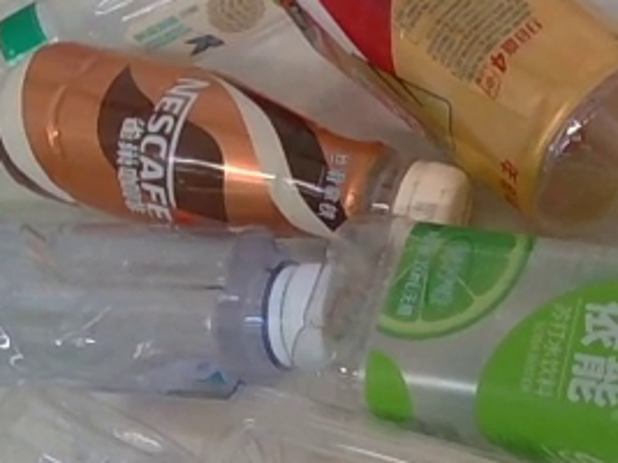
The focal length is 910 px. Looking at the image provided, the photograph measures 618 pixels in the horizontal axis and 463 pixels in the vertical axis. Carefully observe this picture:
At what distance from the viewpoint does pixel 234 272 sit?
10.95 inches

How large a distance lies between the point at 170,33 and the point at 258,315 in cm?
14.1

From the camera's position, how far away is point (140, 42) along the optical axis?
361 millimetres

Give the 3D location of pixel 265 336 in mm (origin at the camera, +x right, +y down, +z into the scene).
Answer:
(-12, 30, 271)

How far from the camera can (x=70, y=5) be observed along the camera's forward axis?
1.183ft

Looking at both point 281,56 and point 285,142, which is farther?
point 281,56

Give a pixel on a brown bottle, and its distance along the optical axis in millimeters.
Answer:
(156, 142), 304 millimeters

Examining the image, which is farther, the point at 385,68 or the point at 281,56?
the point at 281,56

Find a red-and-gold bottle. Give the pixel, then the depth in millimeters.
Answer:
[457, 49], 264 millimeters

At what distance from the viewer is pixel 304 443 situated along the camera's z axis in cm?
29.5

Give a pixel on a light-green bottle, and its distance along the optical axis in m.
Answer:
[524,362], 0.219 m

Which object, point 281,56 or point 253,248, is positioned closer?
point 253,248

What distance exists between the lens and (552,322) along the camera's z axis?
22.0 cm

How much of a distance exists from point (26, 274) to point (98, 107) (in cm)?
5.9

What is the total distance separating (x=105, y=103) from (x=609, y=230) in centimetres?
17.0

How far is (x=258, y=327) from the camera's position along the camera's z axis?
0.27m

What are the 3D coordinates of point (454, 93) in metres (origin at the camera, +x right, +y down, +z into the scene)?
(0.043, -0.041, 0.265)

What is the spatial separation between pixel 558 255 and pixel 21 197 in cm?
24.8

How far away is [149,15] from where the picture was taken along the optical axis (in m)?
0.35

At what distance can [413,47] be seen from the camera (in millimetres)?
275
